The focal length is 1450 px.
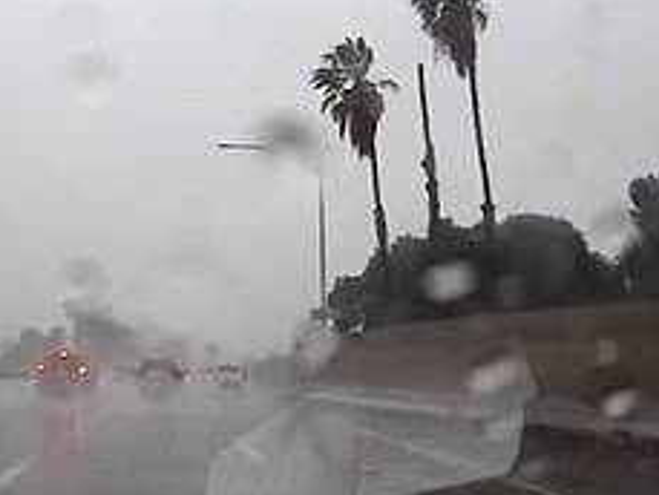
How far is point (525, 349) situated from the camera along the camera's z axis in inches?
1127

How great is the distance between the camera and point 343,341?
32314mm

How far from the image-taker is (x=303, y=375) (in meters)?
42.9

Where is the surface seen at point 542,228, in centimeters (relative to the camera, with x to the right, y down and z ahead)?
(266, -22, 1882)

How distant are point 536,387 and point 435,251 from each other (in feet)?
30.1

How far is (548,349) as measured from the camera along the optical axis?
90.2 feet

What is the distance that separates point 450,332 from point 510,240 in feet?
33.2

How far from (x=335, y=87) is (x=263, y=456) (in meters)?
8.40

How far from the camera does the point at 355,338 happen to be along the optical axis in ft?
101

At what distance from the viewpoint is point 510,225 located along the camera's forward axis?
18040 millimetres

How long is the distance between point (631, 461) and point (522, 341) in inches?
420

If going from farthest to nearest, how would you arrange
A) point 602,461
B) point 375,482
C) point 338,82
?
point 602,461 > point 375,482 > point 338,82

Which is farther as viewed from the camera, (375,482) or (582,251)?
(582,251)

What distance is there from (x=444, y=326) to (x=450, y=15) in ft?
65.2

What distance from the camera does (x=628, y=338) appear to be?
79.9 feet

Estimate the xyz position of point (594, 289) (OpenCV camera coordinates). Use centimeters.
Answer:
(412, 67, 2350)

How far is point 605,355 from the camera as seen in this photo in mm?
25457

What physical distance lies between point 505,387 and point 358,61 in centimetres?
2065

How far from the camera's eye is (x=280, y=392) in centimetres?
4417

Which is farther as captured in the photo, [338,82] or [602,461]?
[602,461]

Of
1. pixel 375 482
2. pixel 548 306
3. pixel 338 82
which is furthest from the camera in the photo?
pixel 548 306

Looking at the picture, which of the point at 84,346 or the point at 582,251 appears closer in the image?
the point at 84,346

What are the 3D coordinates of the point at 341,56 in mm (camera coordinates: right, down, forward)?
(62, -1182, 9139)
